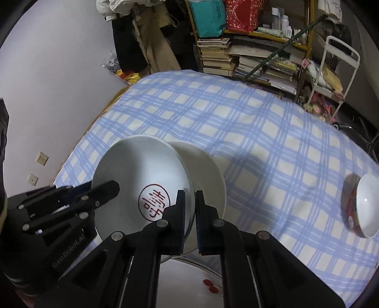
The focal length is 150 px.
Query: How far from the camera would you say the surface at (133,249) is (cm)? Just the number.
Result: 6.3
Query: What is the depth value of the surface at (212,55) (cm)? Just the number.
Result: 74.8
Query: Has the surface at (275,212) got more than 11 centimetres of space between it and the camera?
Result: Yes
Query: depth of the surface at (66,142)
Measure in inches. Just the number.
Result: 33.3
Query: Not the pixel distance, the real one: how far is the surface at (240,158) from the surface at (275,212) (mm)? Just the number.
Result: 97
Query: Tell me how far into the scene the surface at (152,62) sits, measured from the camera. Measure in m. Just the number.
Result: 0.846
